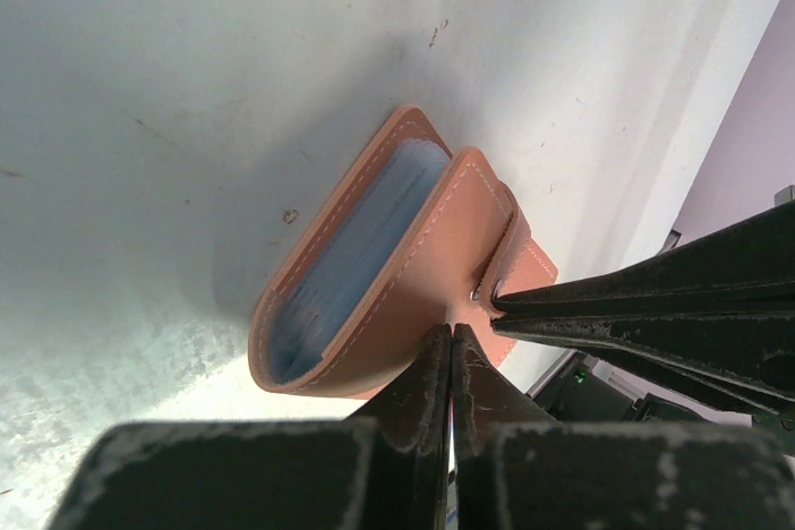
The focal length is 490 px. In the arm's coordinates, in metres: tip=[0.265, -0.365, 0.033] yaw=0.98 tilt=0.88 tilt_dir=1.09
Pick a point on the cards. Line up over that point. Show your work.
Cards: pixel (358, 255)
Where the gripper would land: (388, 290)
Error right in the picture ≈ -0.015 m
Error up in the picture ≈ 0.033 m
Picture right, in the arm's axes = (cos(yaw), sin(yaw)) = (cos(0.98), sin(0.98)) = (0.557, 0.830)
Picture up, in the arm's axes = (-sin(yaw), cos(yaw)) = (-0.830, 0.557)
Move = error right * picture right + error up * picture up = -0.015 * (0.557, 0.830) + 0.033 * (-0.830, 0.557) = (-0.036, 0.006) m
New position = tip + move = (0.265, -0.365) + (-0.036, 0.006) = (0.229, -0.359) m
Distance to move = sqrt((-0.036)^2 + 0.006^2) = 0.036 m
Lined up already (within 0.02 m)? 0.036 >= 0.02, so no
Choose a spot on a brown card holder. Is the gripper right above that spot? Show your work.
Brown card holder: pixel (425, 272)
Where the gripper would land: (388, 290)
Error right in the picture ≈ -0.011 m (measured in the arm's xy plane; from this camera angle, the point appears right of the landing spot)
Error up in the picture ≈ 0.036 m
Picture right, in the arm's axes = (cos(yaw), sin(yaw)) = (cos(0.98), sin(0.98)) = (0.557, 0.830)
Picture up, in the arm's axes = (-sin(yaw), cos(yaw)) = (-0.830, 0.557)
Move = error right * picture right + error up * picture up = -0.011 * (0.557, 0.830) + 0.036 * (-0.830, 0.557) = (-0.036, 0.011) m
New position = tip + move = (0.265, -0.365) + (-0.036, 0.011) = (0.229, -0.354) m
Distance to move = sqrt((-0.036)^2 + 0.011^2) = 0.038 m
Lined up (within 0.02 m)? 0.038 >= 0.02, so no
